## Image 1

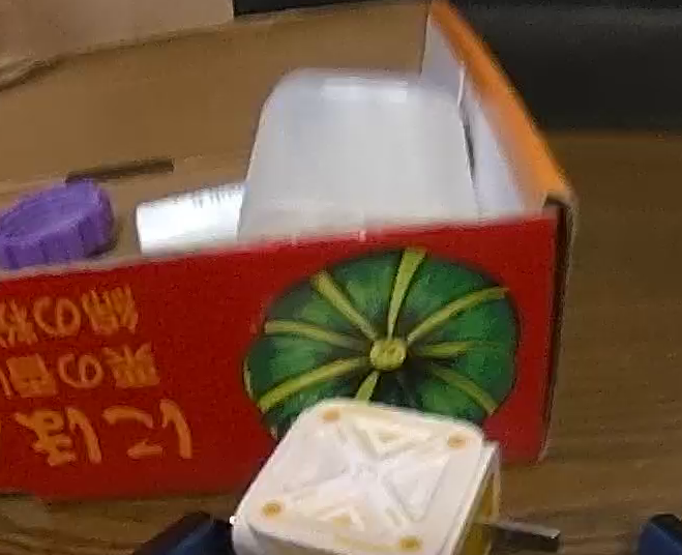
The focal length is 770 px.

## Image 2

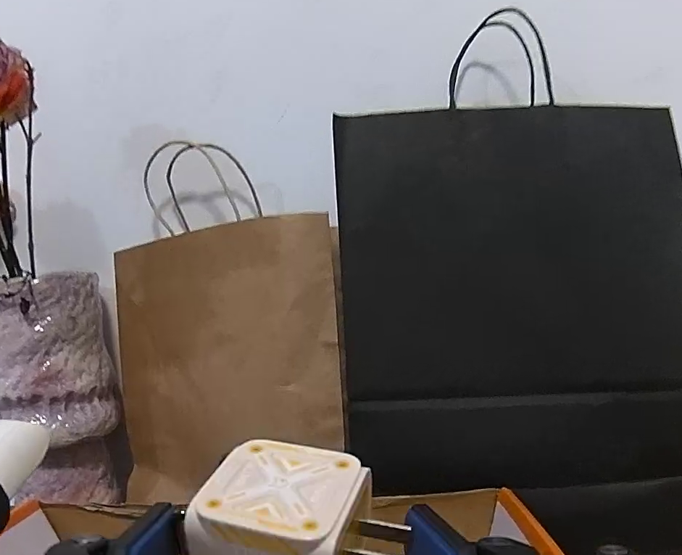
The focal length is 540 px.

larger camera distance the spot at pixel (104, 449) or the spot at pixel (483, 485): The spot at pixel (104, 449)
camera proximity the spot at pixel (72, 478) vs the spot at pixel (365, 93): The spot at pixel (72, 478)
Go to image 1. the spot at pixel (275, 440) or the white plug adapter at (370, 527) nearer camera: The white plug adapter at (370, 527)
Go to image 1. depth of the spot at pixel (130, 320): 157 millimetres
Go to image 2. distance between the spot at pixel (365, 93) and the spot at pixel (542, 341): 272 millimetres
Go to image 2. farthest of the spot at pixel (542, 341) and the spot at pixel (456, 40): The spot at pixel (456, 40)
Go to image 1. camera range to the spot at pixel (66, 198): 310 millimetres
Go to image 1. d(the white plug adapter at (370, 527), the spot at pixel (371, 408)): 32 millimetres
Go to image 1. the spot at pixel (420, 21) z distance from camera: 343 millimetres
